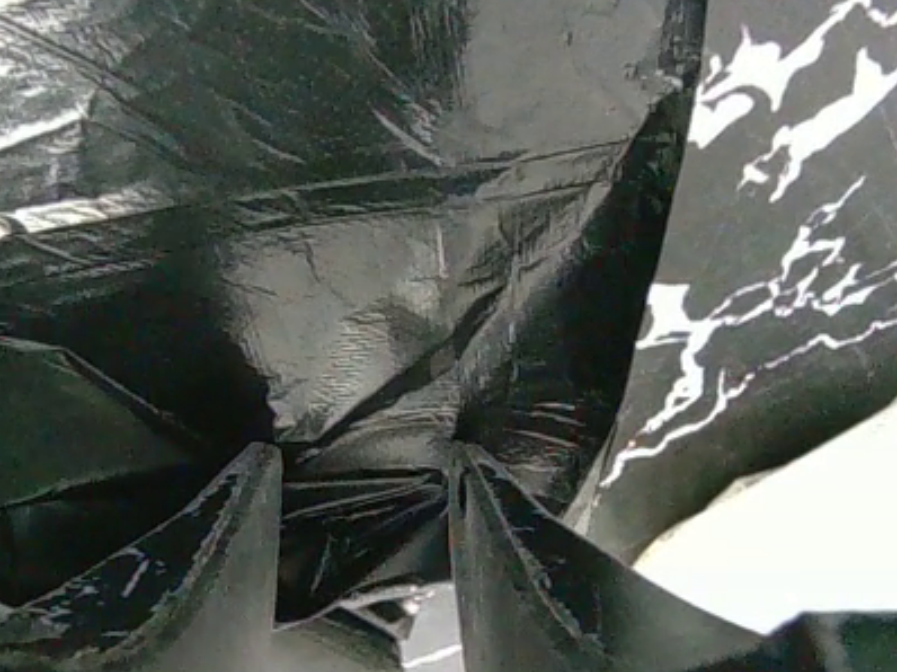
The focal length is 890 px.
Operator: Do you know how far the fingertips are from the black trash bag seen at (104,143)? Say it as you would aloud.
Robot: seven centimetres
